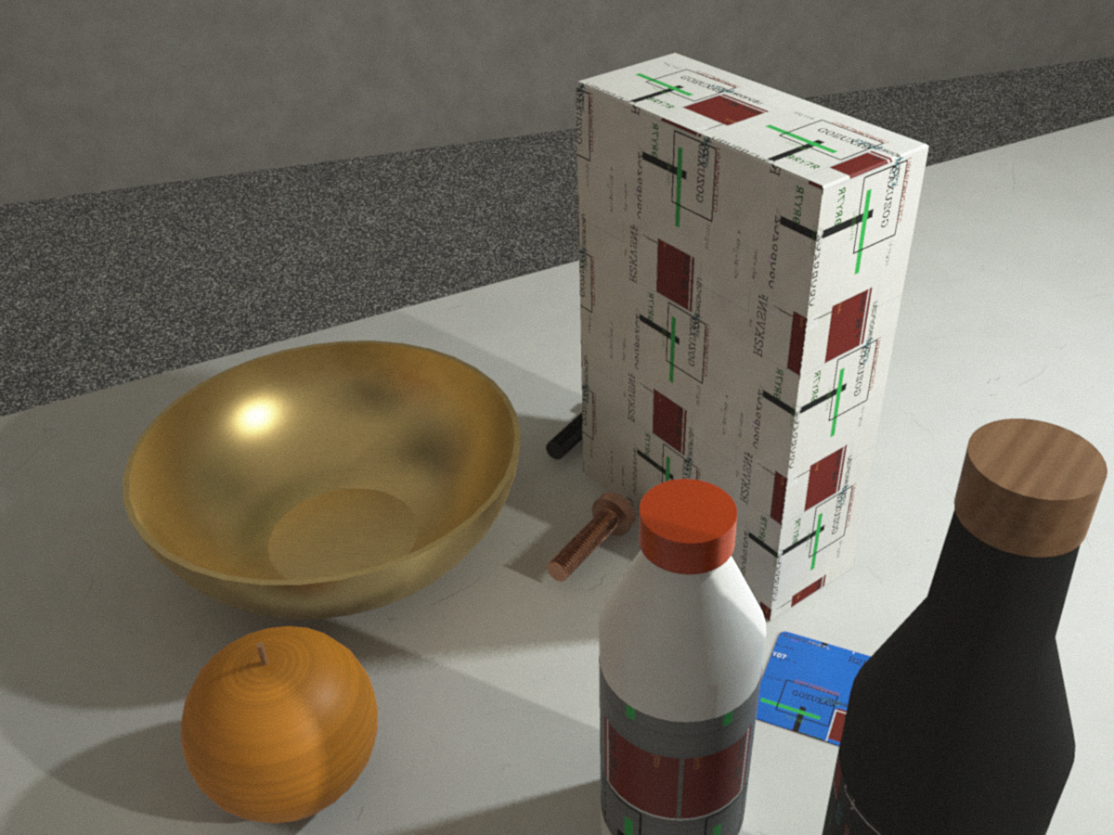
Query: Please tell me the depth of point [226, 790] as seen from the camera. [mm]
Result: 407 mm.
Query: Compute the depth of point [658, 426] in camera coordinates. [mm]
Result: 535 mm.
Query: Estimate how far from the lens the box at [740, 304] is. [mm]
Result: 450 mm.
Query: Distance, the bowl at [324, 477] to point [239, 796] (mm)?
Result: 229 mm.
